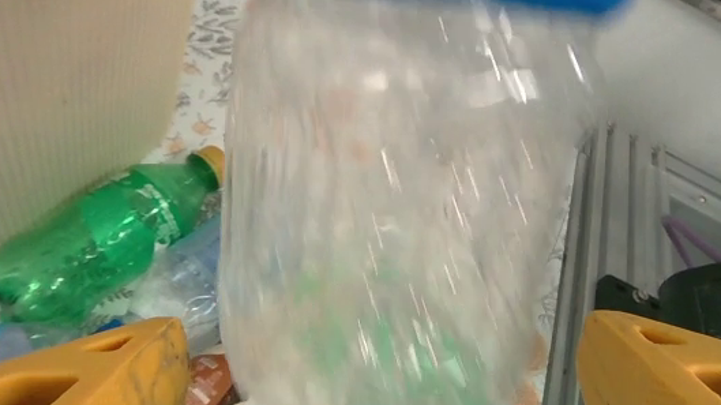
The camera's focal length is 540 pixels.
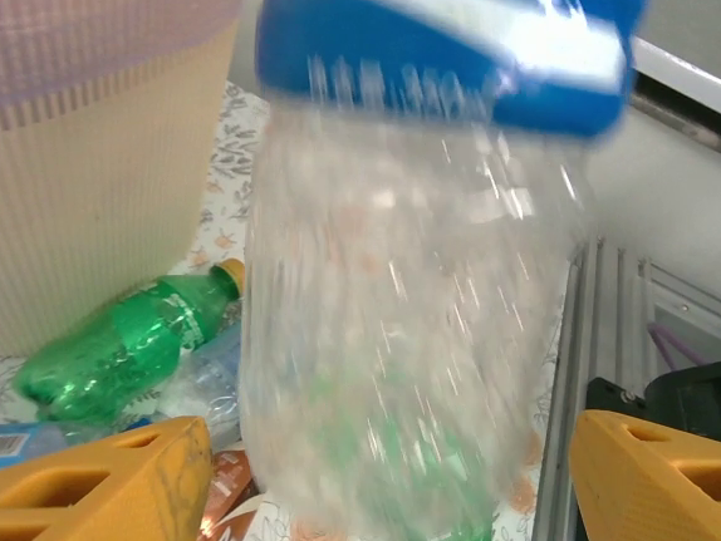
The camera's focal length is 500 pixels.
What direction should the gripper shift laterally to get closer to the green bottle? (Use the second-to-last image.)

left

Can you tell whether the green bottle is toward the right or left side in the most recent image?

left

